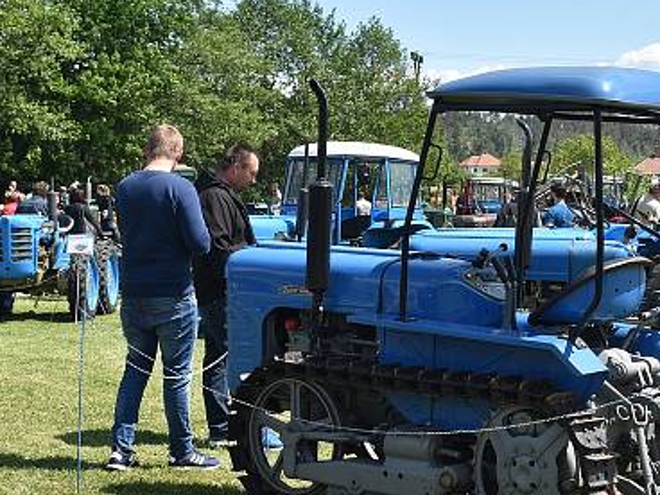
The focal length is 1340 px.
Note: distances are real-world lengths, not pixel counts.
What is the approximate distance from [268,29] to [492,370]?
6957 centimetres

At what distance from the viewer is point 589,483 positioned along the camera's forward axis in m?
5.57

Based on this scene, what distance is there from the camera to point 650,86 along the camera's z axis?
225 inches

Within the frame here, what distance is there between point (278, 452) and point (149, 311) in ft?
4.01

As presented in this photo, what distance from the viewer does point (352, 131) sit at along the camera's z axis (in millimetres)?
70887

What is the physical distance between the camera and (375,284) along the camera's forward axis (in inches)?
259

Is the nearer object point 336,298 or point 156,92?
point 336,298

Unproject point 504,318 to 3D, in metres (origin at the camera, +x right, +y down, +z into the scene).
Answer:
(0.79, 0.32, 5.98)

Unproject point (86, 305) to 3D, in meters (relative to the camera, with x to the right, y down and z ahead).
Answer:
(-2.66, 0.64, 15.05)

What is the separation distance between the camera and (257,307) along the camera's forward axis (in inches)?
288

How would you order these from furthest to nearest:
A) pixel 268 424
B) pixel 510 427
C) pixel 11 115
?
1. pixel 11 115
2. pixel 268 424
3. pixel 510 427

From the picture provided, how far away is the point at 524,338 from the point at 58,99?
1578 inches

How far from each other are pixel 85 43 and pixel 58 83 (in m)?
3.68

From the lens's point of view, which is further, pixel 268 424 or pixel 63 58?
pixel 63 58

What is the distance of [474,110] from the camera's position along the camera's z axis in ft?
20.5

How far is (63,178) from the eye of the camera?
4646 centimetres

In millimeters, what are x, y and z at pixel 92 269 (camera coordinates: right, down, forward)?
(-2926, 273, 16915)

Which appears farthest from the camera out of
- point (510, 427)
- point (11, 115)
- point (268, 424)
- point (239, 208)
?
point (11, 115)

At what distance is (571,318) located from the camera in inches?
237

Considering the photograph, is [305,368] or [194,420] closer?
[305,368]

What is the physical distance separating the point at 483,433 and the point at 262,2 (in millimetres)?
70606

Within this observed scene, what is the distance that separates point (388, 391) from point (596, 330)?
1.04m

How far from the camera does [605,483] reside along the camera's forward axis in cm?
560
